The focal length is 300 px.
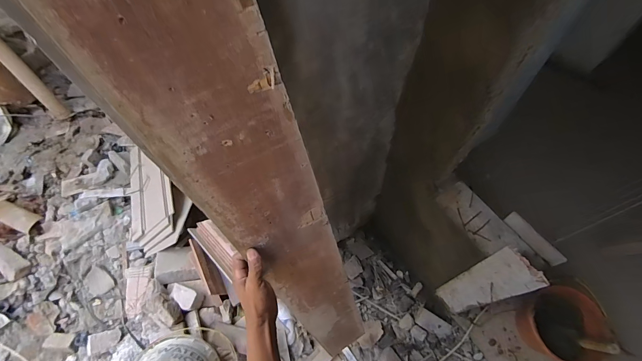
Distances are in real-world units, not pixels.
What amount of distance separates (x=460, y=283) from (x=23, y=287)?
6.957 feet

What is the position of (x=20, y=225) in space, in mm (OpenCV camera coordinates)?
(-1604, 238, 1615)

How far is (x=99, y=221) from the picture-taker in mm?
1539

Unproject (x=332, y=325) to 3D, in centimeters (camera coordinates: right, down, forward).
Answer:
(3.9, 51.3, 106.8)

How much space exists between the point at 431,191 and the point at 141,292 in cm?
126.3

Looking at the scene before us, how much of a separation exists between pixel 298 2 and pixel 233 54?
0.596 feet

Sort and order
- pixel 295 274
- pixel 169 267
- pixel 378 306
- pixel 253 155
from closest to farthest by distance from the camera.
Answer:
pixel 253 155 < pixel 295 274 < pixel 169 267 < pixel 378 306

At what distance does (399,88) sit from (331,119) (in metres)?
0.214

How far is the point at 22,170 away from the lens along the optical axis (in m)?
1.790

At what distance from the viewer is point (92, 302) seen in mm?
1525

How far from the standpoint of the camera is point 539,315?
1295 millimetres

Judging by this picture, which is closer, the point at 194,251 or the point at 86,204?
the point at 194,251

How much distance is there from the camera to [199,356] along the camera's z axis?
106.7 cm

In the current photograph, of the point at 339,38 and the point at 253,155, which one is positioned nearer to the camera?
the point at 253,155

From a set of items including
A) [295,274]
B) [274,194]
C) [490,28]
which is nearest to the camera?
[274,194]

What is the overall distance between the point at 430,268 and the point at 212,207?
3.933 ft

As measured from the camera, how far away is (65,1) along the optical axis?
9.36 inches

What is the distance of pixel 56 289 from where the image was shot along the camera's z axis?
1.572 meters

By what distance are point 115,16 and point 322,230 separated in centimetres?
46.4

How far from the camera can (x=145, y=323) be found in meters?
1.279

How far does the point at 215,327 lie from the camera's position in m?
1.237

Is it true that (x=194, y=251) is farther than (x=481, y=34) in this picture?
Yes

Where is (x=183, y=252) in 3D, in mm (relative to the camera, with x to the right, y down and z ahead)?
(-632, 332, 1394)
